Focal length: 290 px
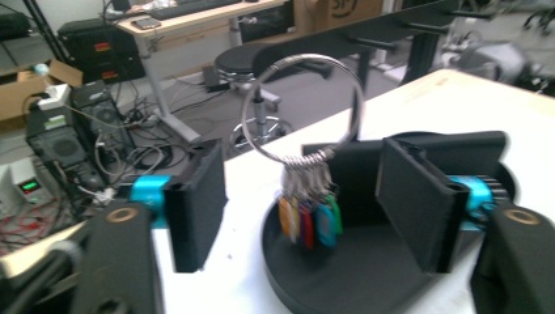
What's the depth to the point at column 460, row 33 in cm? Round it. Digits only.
251

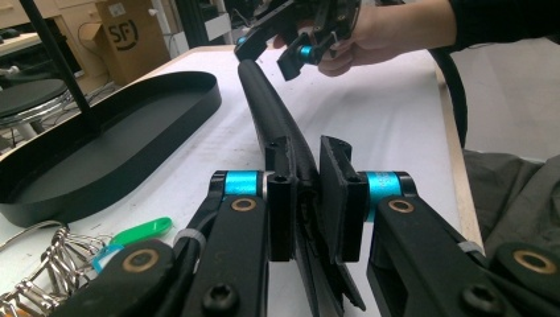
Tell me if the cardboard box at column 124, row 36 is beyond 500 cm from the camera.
no

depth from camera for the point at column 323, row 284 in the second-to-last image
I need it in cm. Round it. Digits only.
26

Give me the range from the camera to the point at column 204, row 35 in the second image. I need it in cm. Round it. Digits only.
138

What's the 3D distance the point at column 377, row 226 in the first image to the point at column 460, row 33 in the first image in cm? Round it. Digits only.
293

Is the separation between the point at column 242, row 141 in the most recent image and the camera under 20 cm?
no

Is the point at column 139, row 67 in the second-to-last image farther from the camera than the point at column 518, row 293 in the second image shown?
yes

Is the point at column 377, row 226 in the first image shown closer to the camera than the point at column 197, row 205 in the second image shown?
no

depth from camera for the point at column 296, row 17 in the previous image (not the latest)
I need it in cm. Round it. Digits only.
259

